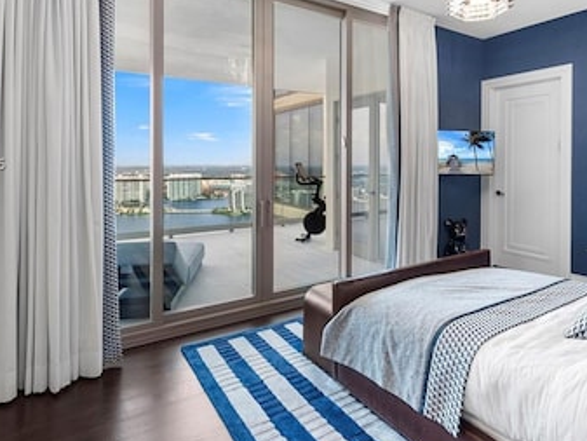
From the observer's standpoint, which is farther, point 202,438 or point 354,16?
point 354,16

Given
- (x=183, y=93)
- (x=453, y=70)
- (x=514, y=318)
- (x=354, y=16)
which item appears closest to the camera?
(x=514, y=318)

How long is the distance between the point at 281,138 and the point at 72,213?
1679 mm

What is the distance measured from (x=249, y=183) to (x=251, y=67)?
0.97 m

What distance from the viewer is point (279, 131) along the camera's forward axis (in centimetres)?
353

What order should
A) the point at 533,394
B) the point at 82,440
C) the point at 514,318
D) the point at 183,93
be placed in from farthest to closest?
1. the point at 183,93
2. the point at 82,440
3. the point at 514,318
4. the point at 533,394

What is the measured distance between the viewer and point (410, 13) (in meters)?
3.78

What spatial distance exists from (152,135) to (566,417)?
2.77m

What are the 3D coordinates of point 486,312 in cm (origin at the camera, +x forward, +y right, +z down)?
(189, 91, 42)

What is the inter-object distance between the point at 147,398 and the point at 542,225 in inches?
160

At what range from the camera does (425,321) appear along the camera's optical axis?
6.15ft

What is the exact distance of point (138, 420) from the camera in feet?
7.50

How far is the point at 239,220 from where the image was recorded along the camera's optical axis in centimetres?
357

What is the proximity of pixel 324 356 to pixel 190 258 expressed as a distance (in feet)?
4.87

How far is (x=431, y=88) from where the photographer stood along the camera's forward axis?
13.1 feet

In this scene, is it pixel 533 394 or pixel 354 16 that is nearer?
pixel 533 394

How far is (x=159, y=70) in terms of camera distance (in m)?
2.89

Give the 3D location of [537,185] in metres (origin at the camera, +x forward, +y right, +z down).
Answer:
(4.30, 2.76, -0.41)

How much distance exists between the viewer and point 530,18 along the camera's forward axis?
383 centimetres

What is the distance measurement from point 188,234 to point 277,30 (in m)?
1.89

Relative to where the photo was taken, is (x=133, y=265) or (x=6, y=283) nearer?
(x=6, y=283)

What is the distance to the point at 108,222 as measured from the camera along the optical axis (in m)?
2.70

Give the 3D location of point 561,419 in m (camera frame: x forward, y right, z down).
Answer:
(1.28, 0.84, 0.61)
